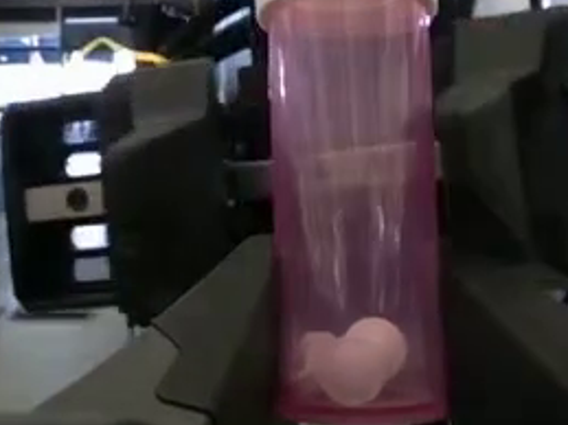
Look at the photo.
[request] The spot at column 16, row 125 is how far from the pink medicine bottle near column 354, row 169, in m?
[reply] 0.124
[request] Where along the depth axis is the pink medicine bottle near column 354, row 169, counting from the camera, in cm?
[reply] 9.6
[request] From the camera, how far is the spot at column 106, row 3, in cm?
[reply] 532.0
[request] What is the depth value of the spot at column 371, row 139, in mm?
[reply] 96
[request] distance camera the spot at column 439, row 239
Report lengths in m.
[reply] 0.101
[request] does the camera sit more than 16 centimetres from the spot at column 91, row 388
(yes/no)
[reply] No.
